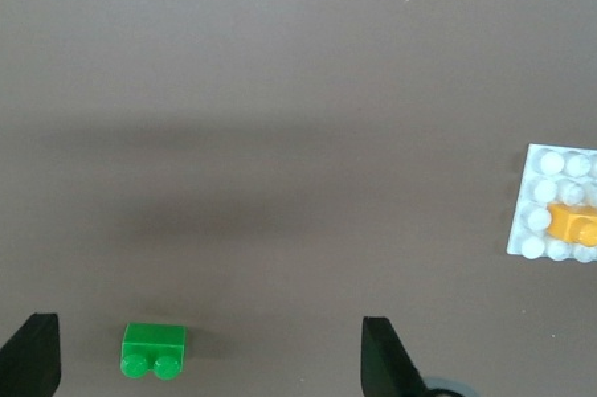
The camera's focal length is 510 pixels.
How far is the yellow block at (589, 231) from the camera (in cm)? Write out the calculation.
Actual size ≈ 3.9 cm
Edges: (588, 245), (591, 208)
Size in the image = sqrt((591 - 588)^2 + (245 - 208)^2) = 37 px
Depth = focal length * actual size / size in the image = 510 * 3.9 / 37 = 53.8 cm
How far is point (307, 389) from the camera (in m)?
0.59
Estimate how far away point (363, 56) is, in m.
0.52
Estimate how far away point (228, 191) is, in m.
0.53
